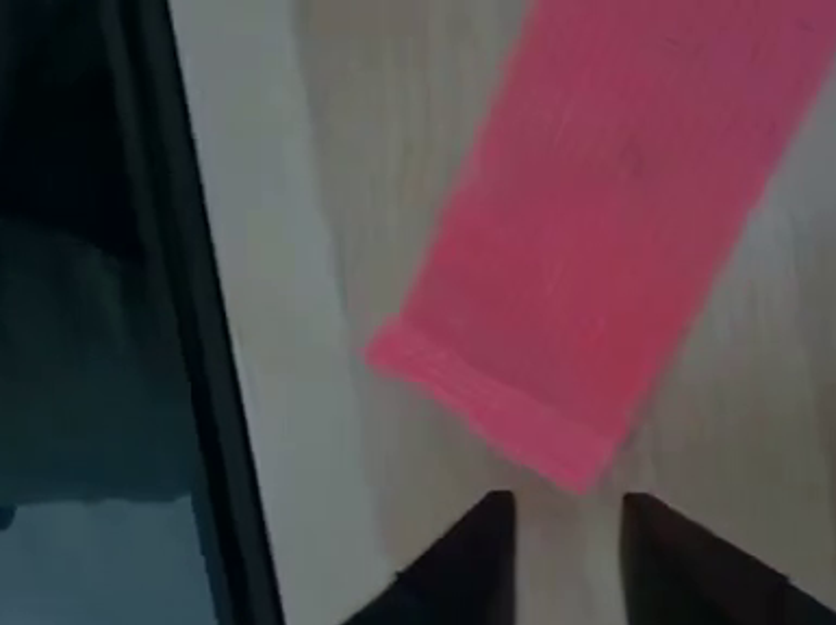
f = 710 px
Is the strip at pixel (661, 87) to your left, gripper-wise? No.
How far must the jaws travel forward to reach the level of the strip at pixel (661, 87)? Close to 0.023 metres.
